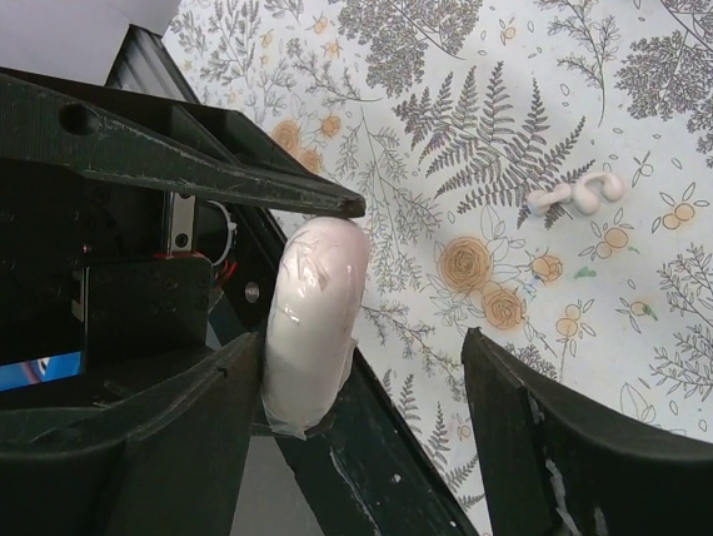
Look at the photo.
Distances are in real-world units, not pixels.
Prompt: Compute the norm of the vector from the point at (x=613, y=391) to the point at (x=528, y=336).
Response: Around 5.9 centimetres

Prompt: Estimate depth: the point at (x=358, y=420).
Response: Around 39.8 centimetres

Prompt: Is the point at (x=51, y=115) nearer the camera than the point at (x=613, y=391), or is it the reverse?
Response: The point at (x=51, y=115)

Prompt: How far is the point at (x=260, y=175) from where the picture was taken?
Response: Around 13.9 centimetres

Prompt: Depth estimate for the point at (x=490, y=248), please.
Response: Around 33.5 centimetres

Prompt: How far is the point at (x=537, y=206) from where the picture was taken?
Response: Around 29.7 centimetres

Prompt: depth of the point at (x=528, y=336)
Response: Around 31.6 centimetres

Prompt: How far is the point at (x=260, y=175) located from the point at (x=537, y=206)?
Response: Around 20.9 centimetres

